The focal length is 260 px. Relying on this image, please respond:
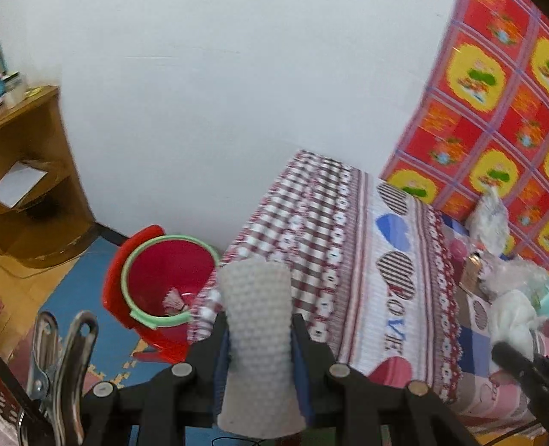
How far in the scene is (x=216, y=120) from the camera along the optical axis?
56.1cm

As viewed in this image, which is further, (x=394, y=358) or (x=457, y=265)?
(x=457, y=265)

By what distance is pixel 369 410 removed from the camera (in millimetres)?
58

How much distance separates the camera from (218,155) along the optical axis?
630 mm

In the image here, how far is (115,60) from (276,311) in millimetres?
710

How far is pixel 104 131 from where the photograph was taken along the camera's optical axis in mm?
667

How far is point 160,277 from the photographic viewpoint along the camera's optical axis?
72.7 cm

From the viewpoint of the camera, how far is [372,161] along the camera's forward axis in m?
0.52

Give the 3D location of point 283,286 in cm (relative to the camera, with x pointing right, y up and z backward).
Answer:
(0.5, -3.2, -13.0)

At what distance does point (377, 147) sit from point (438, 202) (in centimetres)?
19.6

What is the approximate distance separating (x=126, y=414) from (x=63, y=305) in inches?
49.37

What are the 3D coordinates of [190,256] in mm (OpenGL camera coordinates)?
(-232, -90, -706)

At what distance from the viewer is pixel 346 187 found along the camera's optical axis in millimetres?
480

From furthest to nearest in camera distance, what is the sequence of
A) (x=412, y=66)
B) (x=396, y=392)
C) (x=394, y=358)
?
(x=412, y=66) → (x=394, y=358) → (x=396, y=392)

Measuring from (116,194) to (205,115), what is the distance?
55.8cm

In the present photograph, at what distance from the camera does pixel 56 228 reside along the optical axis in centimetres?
99.4

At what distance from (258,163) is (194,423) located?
58.6 centimetres

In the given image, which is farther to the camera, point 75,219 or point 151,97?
point 75,219

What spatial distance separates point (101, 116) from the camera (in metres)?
0.62

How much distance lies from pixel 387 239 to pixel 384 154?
0.19 m

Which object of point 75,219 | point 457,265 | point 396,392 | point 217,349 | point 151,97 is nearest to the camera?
point 396,392

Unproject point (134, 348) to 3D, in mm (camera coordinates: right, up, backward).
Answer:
(-553, -487, -856)

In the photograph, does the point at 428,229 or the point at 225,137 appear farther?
the point at 225,137
